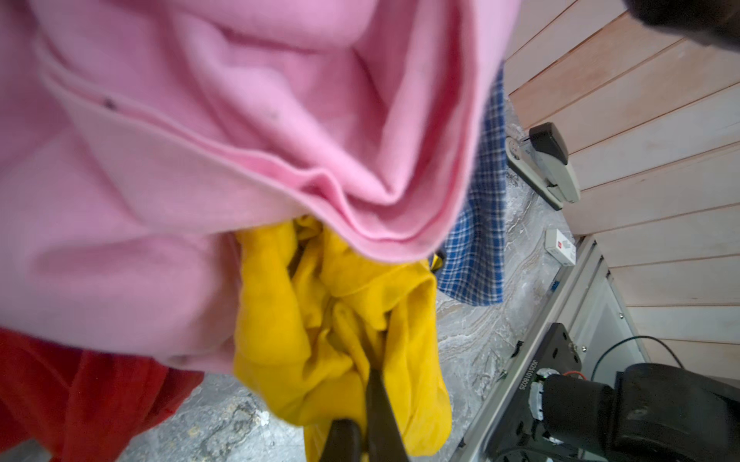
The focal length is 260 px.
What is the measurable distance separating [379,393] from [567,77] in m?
0.534

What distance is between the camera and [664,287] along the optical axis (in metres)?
0.434

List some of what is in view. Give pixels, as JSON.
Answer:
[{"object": "pink shirt", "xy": [200, 160]}, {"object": "cloth", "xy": [340, 312]}]

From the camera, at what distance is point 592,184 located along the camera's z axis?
44.2 cm

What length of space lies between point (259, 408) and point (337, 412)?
0.417ft

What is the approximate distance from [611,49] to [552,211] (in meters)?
0.218

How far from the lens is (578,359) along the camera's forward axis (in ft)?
1.162

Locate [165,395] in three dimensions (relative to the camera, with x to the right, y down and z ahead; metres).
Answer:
(-0.094, 0.071, 0.123)

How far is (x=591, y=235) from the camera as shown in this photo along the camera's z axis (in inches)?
18.66

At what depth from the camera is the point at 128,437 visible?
105mm

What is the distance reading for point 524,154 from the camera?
0.381 meters

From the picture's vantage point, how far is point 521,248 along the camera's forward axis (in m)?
0.353

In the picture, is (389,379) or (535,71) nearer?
(389,379)

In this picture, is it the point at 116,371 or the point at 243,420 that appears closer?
the point at 116,371

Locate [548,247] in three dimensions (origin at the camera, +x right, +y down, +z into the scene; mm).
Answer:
(274, 14, 383)

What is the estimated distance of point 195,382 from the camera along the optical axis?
0.137 m

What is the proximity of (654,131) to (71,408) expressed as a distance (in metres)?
0.618

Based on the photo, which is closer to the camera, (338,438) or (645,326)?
(338,438)
